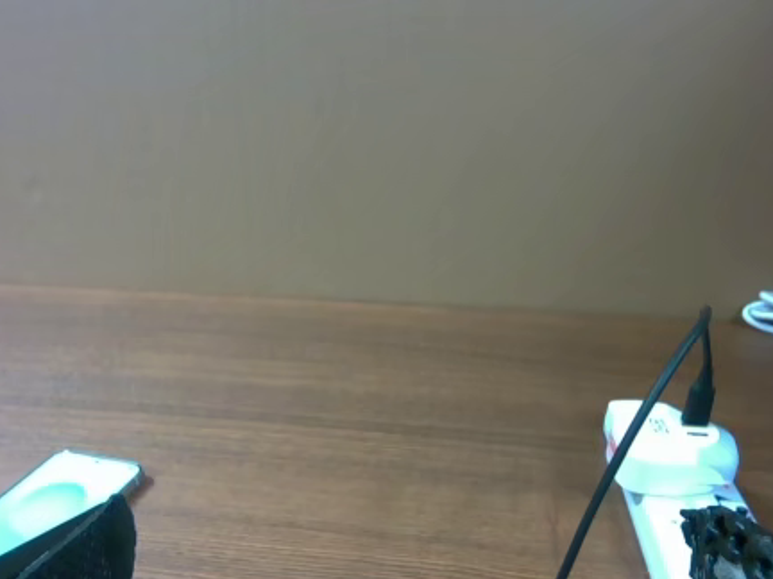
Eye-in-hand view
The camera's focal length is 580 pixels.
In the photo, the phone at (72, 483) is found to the left of the gripper.
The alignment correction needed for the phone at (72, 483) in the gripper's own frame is 21.6 cm left and 17.2 cm down.
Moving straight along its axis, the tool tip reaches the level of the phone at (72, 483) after 21.2 cm.
